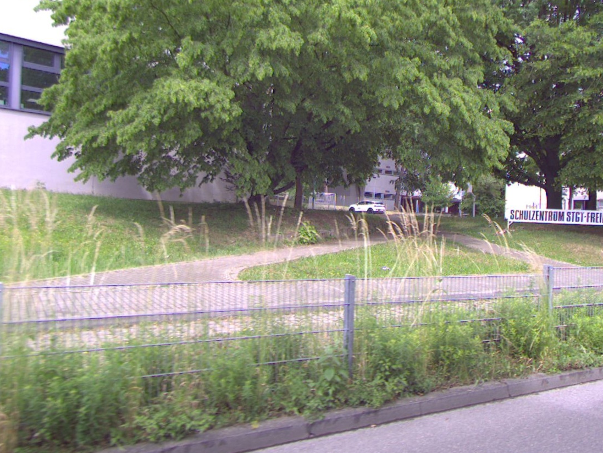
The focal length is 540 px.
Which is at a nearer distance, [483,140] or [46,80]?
[483,140]

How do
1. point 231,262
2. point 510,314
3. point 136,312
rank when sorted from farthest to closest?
point 231,262, point 136,312, point 510,314

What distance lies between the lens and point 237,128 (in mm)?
15004

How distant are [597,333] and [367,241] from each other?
9962mm

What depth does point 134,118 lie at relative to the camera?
41.6 ft

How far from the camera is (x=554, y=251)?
57.3ft

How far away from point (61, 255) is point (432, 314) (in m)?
8.81

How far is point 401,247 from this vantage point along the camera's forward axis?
49.2ft

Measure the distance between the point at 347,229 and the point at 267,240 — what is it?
4.31 meters

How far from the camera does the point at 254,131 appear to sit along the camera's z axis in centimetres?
1592

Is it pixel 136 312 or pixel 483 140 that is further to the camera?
pixel 483 140

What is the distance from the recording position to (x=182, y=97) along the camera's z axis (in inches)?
458

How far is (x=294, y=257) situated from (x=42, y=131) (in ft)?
39.2

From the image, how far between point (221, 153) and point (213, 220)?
1.89m

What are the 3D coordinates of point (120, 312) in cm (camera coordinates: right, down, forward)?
(-235, 107, 711)

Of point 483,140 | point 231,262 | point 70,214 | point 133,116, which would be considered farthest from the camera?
point 483,140

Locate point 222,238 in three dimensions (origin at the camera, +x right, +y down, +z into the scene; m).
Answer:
(-2.14, 0.30, 14.83)

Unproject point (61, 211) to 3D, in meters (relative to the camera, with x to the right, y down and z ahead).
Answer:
(-6.02, -0.37, 13.73)

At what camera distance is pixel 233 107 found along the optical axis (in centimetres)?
1279

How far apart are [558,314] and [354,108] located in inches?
437

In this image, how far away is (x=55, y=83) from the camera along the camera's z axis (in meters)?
18.4

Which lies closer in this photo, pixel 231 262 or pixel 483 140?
pixel 231 262

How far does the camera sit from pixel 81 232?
42.6 feet
